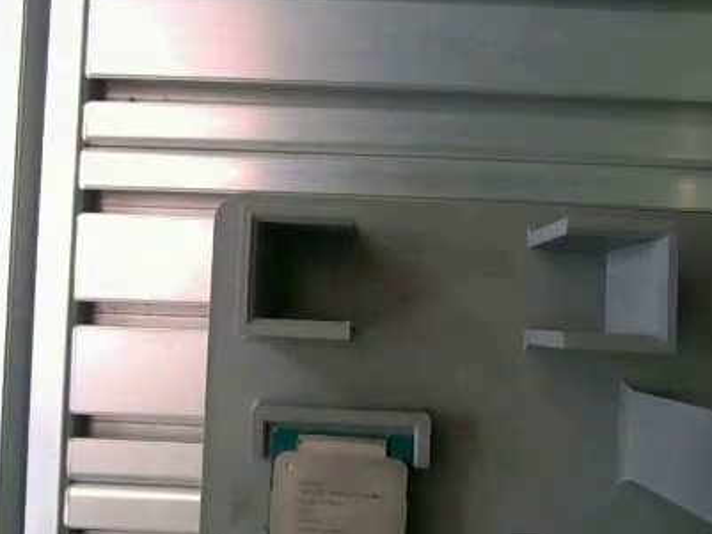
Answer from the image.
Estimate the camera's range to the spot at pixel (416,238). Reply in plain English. Relative to the camera, the spot at pixel (416,238) sits at a depth of 24.3 centimetres.
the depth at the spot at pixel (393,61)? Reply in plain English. Measured from the camera, the spot at pixel (393,61) is 25.3 centimetres away.
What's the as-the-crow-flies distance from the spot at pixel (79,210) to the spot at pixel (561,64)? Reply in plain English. The spot at pixel (79,210) and the spot at pixel (561,64) sit about 18.0 centimetres from each other.
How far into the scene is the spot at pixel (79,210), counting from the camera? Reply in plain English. In this image, the depth of the spot at pixel (79,210) is roughly 24.8 centimetres.
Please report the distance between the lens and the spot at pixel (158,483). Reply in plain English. From the look of it, the spot at pixel (158,483) is 24.3 centimetres from the camera.
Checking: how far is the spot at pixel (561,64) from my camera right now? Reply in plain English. The distance from the camera to the spot at pixel (561,64) is 25.5 centimetres.
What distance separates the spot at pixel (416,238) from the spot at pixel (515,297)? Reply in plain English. From the spot at pixel (416,238) to the spot at pixel (515,297) it is 3.9 centimetres.
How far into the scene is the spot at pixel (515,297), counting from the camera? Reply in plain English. In camera coordinates, the spot at pixel (515,297) has a depth of 24.3 centimetres.
